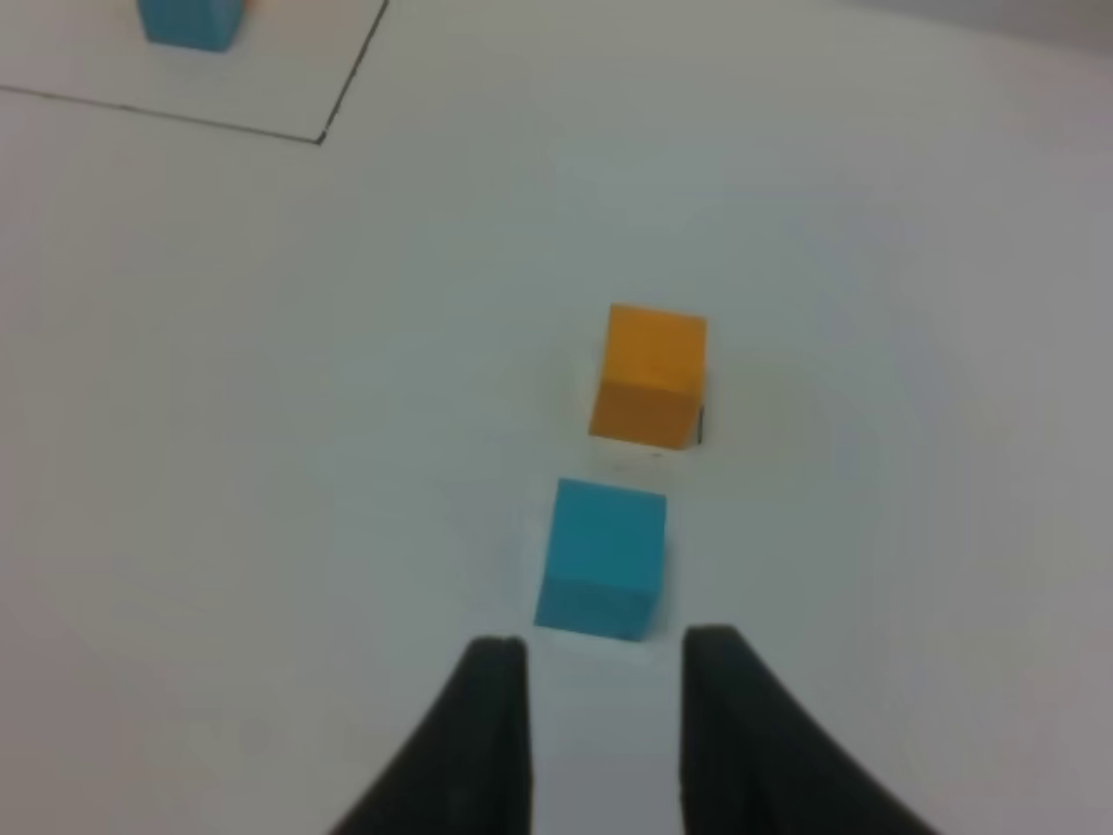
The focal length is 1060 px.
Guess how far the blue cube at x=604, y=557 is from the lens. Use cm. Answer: approx. 36.1 cm
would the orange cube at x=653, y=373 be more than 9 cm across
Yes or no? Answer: no
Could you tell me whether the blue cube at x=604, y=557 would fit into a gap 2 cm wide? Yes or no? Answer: no
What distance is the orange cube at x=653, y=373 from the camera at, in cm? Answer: approx. 41.0 cm
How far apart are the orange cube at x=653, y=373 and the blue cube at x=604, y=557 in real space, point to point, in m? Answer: approx. 0.084 m
